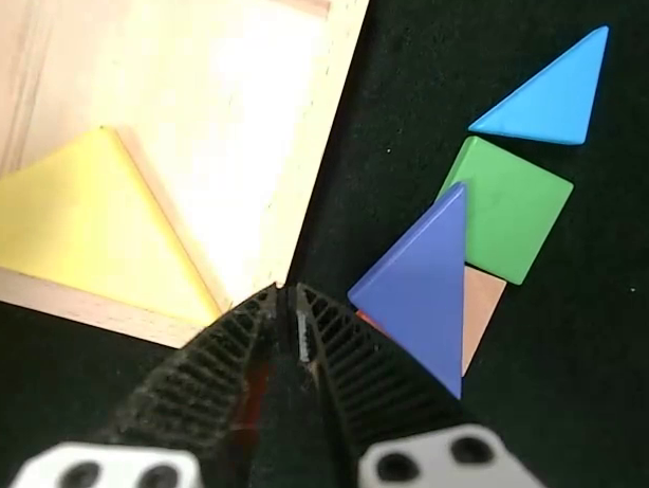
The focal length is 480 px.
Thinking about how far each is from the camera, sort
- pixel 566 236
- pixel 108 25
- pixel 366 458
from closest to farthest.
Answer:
pixel 366 458 < pixel 108 25 < pixel 566 236

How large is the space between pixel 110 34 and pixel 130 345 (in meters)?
0.098

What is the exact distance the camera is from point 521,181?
0.150 meters

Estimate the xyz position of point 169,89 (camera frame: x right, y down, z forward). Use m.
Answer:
(-0.047, -0.047, 0.145)

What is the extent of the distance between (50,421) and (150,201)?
0.085 meters

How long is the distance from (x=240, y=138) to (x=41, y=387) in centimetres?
10.7

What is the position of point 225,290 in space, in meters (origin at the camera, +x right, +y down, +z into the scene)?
(-0.032, 0.015, 0.156)

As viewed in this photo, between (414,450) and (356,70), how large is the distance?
111 mm

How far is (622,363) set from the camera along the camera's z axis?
171mm

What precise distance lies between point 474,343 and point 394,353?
7.0 cm

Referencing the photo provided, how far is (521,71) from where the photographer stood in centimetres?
15.0

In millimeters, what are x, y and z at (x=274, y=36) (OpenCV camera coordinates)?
(-15, -63, 144)

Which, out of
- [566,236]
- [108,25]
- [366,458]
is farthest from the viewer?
[566,236]

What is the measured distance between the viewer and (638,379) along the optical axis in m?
0.172

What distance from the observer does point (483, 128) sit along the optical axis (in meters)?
0.145

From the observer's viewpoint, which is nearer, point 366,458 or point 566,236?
point 366,458

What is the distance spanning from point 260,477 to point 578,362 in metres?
0.119

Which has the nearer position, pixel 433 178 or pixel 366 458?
pixel 366 458

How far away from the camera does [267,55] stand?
145 millimetres

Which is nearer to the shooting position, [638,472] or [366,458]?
[366,458]

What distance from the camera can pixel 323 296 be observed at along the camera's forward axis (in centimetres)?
12.3

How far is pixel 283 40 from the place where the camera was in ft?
0.473

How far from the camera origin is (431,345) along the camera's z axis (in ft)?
0.510
